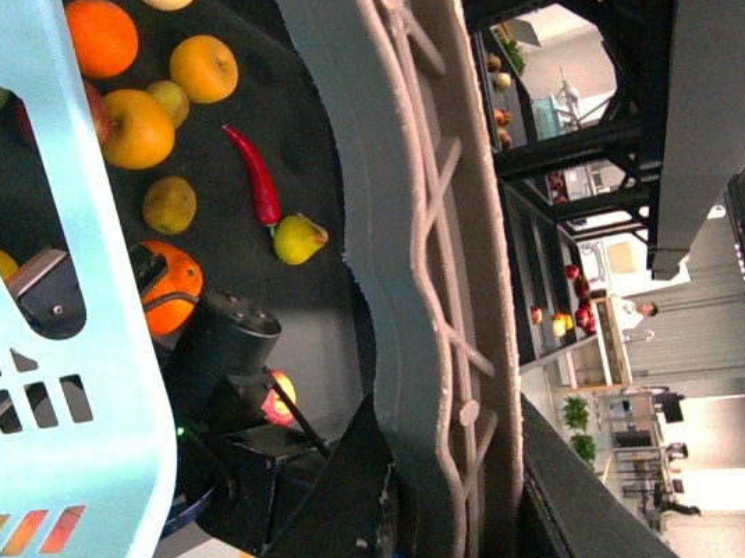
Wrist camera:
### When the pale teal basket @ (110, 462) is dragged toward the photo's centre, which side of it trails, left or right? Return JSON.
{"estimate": "left"}

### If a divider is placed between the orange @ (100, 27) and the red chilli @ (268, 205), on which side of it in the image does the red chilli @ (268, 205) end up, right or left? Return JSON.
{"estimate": "right"}

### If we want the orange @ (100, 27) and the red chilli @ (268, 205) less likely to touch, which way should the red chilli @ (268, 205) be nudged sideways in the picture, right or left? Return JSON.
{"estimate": "right"}

